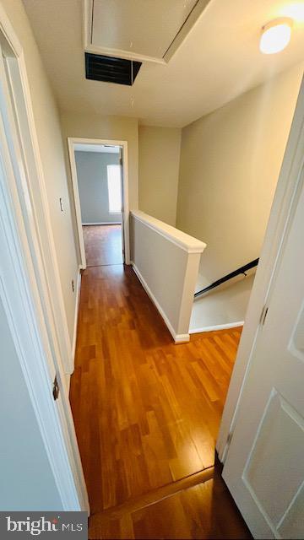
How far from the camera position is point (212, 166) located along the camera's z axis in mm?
2840

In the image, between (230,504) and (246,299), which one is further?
(246,299)

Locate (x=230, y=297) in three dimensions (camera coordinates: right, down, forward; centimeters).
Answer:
(103, 36, 265)

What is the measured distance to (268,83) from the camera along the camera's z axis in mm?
1879

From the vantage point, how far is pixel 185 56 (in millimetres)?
1524

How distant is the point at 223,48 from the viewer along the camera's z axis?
1447mm

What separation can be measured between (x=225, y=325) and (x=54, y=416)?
201cm

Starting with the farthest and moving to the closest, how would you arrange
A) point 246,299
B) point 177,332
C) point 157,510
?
1. point 246,299
2. point 177,332
3. point 157,510

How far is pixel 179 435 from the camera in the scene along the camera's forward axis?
125cm

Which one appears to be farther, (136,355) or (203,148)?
(203,148)

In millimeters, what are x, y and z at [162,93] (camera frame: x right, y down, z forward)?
(115, -1932, 2191)

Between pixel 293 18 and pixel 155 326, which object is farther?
pixel 155 326

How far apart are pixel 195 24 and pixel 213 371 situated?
7.85 feet

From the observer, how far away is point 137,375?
5.37 feet

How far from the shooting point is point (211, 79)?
6.18 ft

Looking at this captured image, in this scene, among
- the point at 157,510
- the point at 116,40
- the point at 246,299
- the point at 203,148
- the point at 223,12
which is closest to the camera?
the point at 157,510

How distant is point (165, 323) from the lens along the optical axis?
7.35ft

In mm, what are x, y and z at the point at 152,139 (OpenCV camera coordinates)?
(8, -2348, 3611)

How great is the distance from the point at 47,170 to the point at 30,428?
151cm

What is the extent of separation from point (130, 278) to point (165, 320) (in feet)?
4.19

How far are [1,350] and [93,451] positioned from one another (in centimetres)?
107

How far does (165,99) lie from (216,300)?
2.59 m

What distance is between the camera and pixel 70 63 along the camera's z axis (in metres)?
1.66
